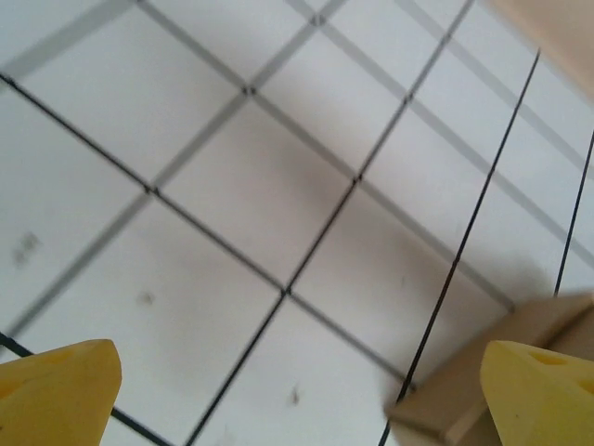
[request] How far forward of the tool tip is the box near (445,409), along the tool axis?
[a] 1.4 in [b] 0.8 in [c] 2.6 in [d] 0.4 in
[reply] c
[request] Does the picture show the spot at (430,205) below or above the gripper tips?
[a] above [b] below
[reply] a
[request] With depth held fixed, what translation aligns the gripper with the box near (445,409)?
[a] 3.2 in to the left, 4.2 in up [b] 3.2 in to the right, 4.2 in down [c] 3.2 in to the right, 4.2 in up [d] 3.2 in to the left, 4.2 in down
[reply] b
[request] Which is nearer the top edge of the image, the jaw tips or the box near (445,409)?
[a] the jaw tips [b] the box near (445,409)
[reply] a
